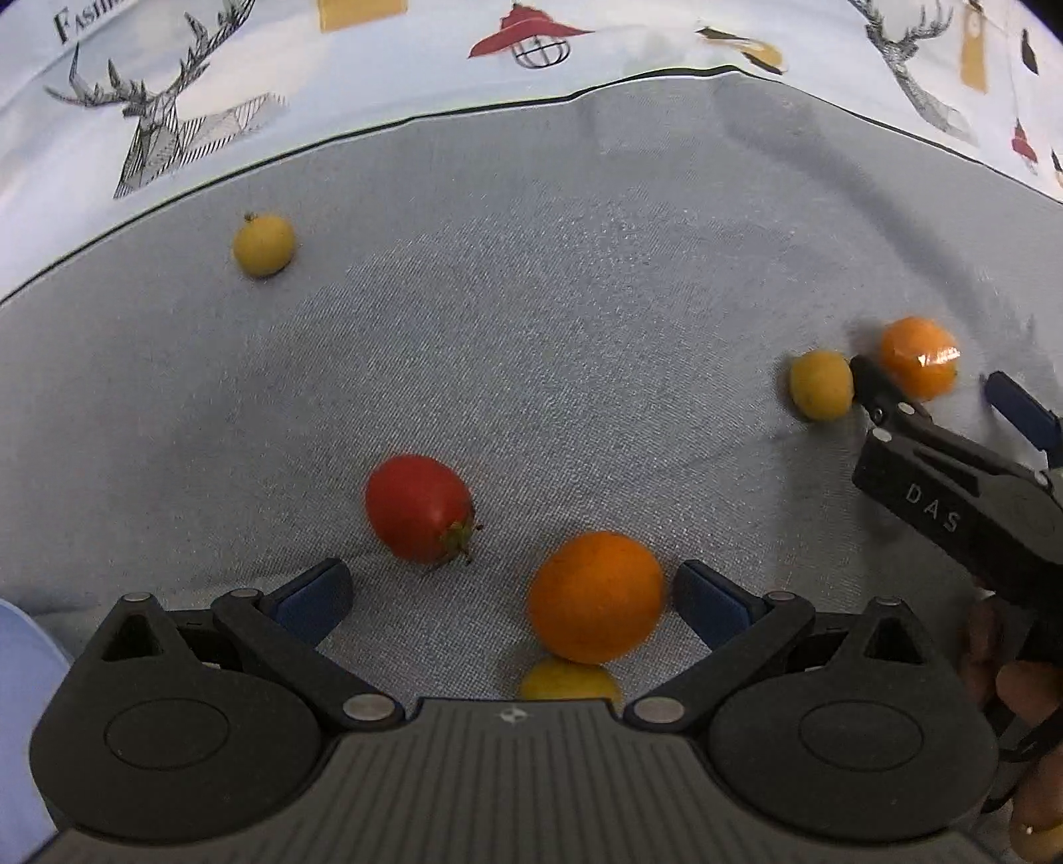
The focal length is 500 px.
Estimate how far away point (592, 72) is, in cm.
20.6
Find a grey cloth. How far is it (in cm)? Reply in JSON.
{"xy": [565, 299], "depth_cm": 17.0}
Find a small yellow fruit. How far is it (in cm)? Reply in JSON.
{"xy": [263, 243], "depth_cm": 16.2}
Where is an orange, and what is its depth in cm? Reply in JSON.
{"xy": [596, 596], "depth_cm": 11.7}
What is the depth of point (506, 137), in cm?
19.5
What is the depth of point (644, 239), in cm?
17.8
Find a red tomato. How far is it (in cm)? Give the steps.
Location: (418, 508)
Opposite edges: (405, 454), (433, 565)
Size in pixels = √((433 - 405)² + (565 - 454)²) = 114 px
Actual size ≈ 3.2 cm
Depth = focal length × actual size / size in pixels = 500 × 3.2 / 114 = 14.0 cm
